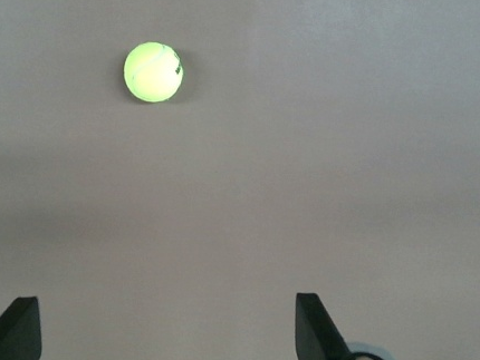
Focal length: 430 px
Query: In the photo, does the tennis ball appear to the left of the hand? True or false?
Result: True
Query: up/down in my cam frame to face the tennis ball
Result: up
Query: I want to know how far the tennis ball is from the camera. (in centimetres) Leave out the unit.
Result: 47.4
